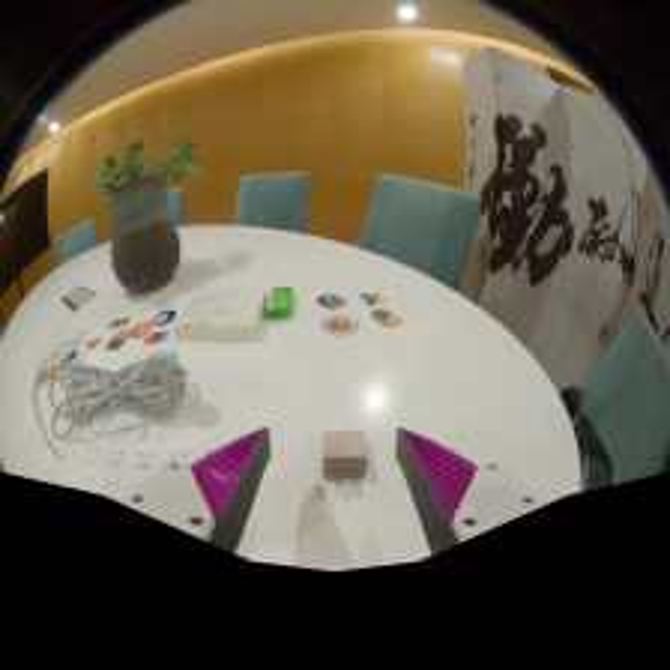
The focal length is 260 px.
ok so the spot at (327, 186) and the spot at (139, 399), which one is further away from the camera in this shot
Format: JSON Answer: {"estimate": "spot at (327, 186)"}
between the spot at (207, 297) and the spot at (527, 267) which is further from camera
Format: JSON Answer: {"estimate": "spot at (527, 267)"}
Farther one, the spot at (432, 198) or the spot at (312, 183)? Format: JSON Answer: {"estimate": "spot at (312, 183)"}
